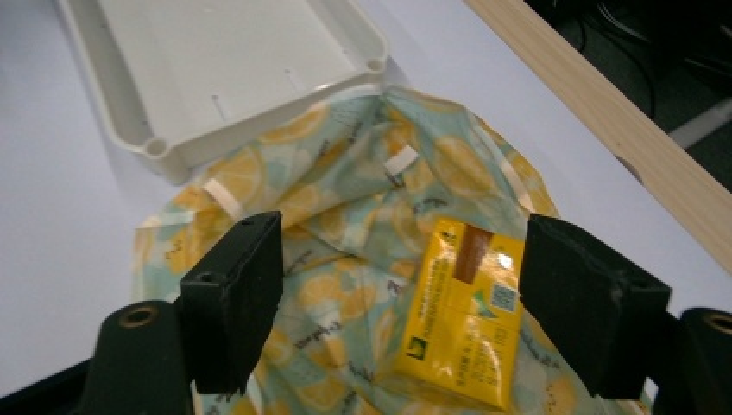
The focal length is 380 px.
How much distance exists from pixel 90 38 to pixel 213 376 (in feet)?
1.085

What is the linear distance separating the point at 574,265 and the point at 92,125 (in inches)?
13.31

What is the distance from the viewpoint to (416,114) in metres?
0.232

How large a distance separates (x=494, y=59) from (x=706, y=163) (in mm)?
1397

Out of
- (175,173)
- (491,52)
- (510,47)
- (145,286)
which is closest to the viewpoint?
(145,286)

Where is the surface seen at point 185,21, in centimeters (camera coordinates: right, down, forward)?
(-16.7, -17.2, 34.5)

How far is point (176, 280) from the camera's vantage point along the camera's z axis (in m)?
0.233

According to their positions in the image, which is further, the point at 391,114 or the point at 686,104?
the point at 686,104

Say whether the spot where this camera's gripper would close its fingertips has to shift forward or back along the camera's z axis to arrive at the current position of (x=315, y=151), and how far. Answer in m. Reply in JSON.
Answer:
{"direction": "forward", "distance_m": 0.100}

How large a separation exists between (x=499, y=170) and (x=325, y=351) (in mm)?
159

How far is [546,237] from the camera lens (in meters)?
0.089

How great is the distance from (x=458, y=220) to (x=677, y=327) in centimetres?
17.8

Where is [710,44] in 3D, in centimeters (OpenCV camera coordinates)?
(125.1, -59.3, 135.7)

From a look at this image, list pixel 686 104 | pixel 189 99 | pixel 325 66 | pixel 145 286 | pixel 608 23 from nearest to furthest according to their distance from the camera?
pixel 145 286 → pixel 189 99 → pixel 325 66 → pixel 686 104 → pixel 608 23

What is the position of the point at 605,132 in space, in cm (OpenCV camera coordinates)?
(22.5, -7.1, 35.1)

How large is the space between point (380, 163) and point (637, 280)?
196 millimetres

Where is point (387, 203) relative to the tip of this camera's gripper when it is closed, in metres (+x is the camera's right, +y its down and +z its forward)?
(0.006, -0.009, 0.134)

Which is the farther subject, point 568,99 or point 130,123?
point 568,99

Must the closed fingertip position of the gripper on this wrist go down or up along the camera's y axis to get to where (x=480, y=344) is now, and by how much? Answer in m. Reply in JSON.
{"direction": "down", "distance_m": 0.042}

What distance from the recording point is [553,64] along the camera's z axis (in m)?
0.383

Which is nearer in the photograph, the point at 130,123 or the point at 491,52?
the point at 130,123

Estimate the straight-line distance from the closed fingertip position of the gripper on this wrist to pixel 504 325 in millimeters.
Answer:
61

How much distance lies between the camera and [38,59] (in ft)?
1.022

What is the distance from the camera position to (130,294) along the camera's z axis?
9.13 inches

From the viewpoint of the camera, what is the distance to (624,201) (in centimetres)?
29.4

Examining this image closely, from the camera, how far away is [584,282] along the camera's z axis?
76 millimetres

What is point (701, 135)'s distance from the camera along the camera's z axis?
51.34 inches
